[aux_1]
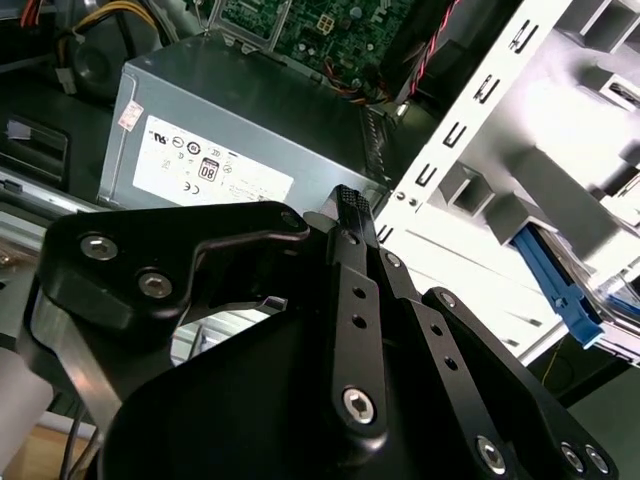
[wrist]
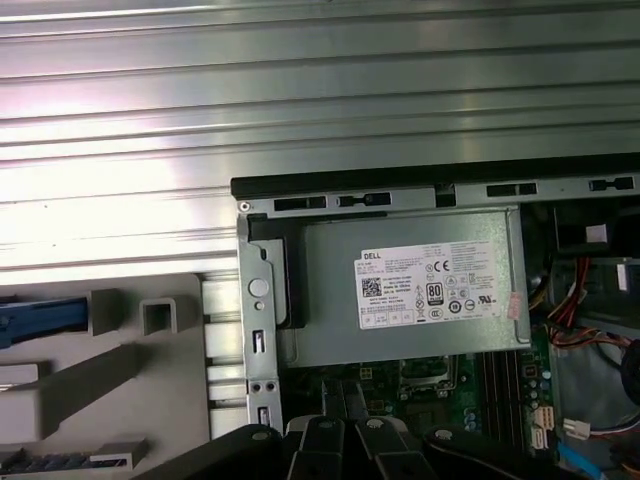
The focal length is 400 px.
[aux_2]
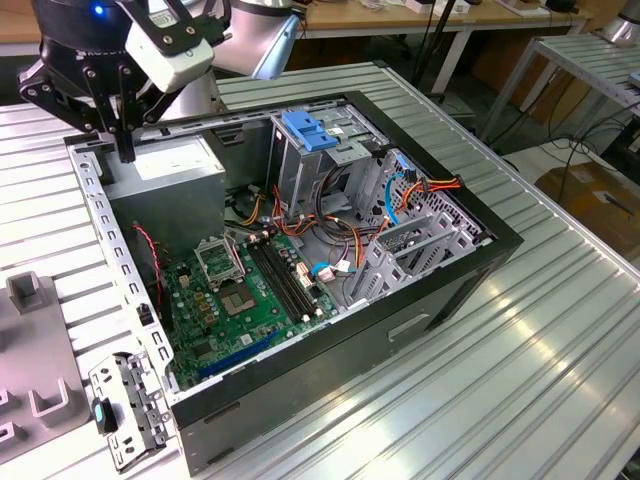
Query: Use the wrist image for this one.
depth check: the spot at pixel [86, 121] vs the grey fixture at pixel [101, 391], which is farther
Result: The spot at pixel [86, 121]
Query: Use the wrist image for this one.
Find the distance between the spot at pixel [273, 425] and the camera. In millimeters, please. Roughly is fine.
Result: About 193 millimetres
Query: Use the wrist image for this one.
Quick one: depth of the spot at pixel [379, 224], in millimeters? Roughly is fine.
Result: About 215 millimetres
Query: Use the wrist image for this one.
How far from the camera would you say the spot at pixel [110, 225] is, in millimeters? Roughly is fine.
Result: About 371 millimetres
